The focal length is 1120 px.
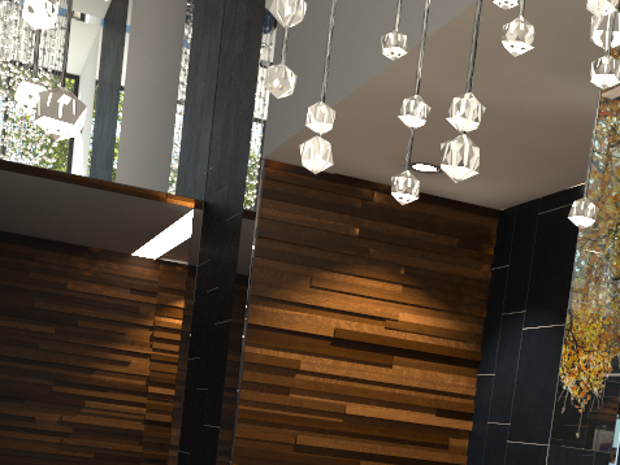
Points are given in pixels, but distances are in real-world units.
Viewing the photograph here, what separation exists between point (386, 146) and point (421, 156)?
0.19 m

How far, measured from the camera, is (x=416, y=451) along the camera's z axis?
19.2 ft

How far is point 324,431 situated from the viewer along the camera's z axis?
5.75 metres

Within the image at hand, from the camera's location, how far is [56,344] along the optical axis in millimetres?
9628

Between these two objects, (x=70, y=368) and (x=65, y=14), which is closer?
(x=65, y=14)

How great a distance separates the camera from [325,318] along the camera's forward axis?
19.1ft

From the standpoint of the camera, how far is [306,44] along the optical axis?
5.36 metres

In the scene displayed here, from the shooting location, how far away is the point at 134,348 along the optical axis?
9.79m

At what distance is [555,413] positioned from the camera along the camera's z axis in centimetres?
259

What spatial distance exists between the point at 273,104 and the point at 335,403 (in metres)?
1.45

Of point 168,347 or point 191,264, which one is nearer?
point 191,264

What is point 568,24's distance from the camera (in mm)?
3595

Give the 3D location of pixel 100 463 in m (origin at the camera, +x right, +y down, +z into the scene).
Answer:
(-1.80, 1.91, 9.58)

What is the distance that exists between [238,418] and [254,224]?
96 cm

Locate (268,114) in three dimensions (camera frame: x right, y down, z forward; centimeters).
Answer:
(-19, -53, 586)

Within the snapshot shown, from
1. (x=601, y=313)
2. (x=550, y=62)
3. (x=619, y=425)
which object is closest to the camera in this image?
(x=619, y=425)

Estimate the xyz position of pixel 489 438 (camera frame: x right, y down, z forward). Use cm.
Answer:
(92, 103, 575)

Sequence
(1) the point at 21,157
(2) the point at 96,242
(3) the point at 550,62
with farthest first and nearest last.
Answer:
(2) the point at 96,242 → (1) the point at 21,157 → (3) the point at 550,62

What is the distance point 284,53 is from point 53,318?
836 centimetres

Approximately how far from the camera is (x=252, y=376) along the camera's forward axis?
5.65 m

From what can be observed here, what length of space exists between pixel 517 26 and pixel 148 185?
5.76 metres

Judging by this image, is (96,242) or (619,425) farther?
(96,242)

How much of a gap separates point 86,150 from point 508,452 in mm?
3070
